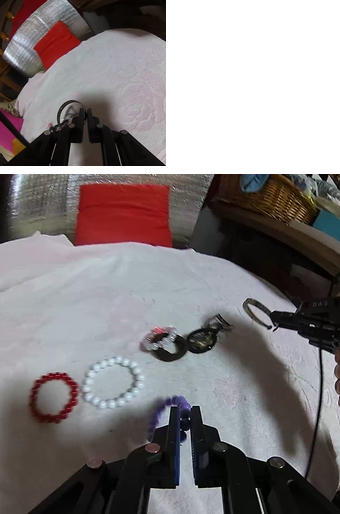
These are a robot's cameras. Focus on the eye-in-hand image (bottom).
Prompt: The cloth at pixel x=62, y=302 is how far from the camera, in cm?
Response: 27.0 centimeters

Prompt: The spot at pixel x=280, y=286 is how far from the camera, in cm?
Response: 82.4 centimeters

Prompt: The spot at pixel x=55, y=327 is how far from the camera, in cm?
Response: 22.8 centimeters

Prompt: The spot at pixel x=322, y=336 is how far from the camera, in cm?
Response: 20.4 centimeters

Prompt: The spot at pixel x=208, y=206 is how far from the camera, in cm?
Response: 81.7 centimeters

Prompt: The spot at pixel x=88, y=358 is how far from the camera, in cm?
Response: 20.5 centimeters

